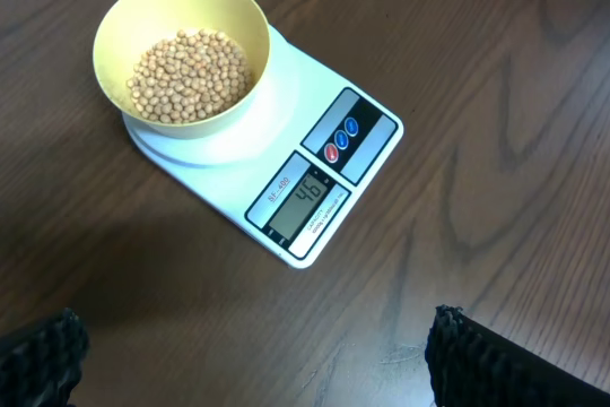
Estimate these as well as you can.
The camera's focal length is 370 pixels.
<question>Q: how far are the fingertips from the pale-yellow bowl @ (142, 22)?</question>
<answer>Around 10.1 in</answer>
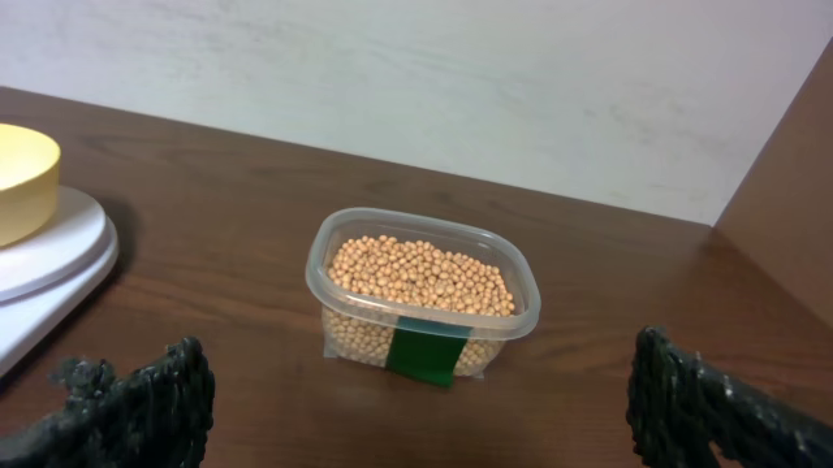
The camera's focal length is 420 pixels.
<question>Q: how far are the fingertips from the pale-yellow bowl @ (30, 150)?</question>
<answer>Around 14.1 in</answer>
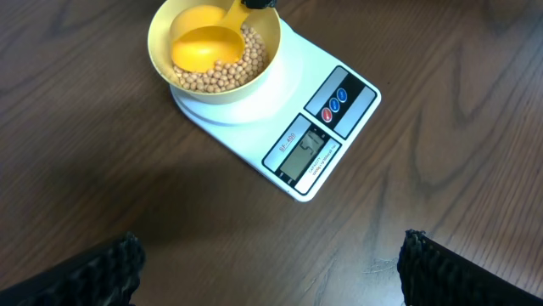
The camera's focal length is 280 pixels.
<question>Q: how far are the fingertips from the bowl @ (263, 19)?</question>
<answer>Around 9.2 in</answer>
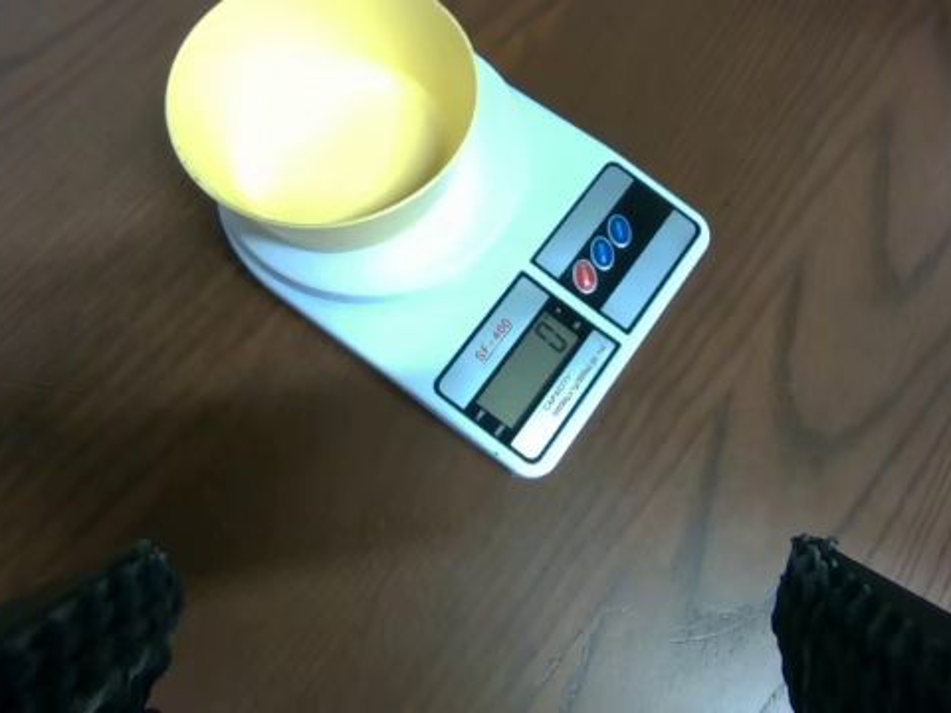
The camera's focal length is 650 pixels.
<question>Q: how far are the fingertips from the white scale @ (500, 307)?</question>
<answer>Around 7.7 in</answer>
